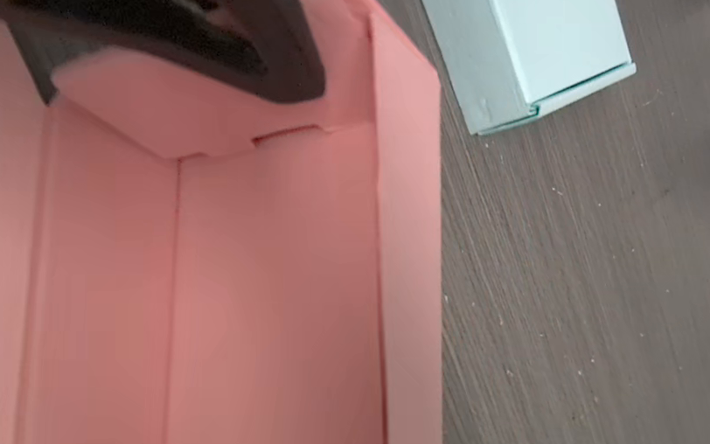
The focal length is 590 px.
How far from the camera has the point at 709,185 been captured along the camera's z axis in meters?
0.43

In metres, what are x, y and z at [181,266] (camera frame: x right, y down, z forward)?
(-0.054, 0.014, 0.212)

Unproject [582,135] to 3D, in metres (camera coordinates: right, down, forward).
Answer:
(0.142, -0.051, 0.347)

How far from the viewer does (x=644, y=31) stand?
0.40 m

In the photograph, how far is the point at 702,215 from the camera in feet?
1.38

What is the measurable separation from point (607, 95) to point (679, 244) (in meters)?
0.12

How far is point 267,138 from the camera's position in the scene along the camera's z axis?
198mm

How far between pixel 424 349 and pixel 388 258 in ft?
0.08

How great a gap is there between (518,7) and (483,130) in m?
0.06

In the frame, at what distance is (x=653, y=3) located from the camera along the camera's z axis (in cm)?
41.2

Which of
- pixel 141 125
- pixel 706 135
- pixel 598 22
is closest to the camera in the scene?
pixel 141 125

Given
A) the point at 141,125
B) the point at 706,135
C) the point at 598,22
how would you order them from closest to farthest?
the point at 141,125
the point at 598,22
the point at 706,135

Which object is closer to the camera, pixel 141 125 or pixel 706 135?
pixel 141 125

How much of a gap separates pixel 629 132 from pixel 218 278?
29.8 cm

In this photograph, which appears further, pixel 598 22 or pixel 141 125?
pixel 598 22

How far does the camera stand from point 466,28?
27.5cm

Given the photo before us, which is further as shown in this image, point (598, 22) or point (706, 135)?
point (706, 135)

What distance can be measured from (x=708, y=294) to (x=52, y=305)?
42.4cm

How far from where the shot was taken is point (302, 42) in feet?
0.45

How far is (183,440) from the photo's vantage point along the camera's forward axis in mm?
201

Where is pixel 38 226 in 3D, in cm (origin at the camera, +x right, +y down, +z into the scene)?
(-8.1, 0.2, 18.3)

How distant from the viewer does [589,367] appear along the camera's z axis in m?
0.32
